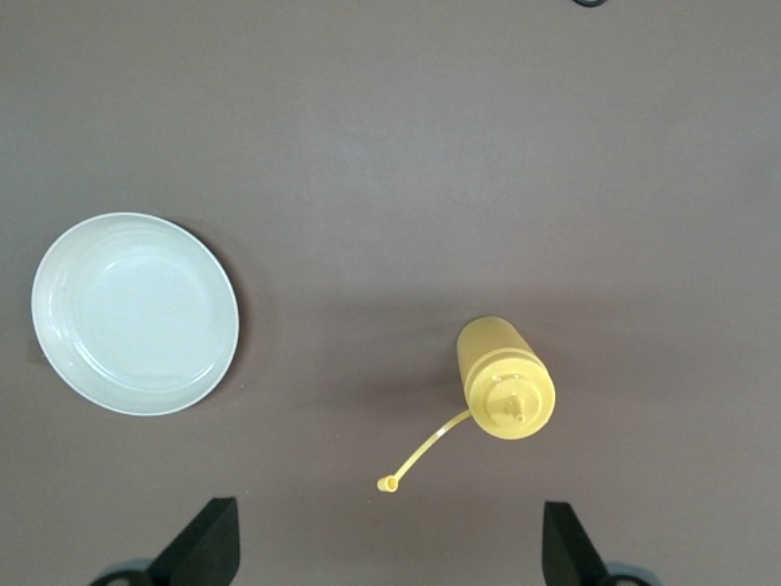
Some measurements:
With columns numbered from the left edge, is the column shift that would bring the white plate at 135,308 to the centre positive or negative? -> Positive
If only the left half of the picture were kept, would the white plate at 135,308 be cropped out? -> No
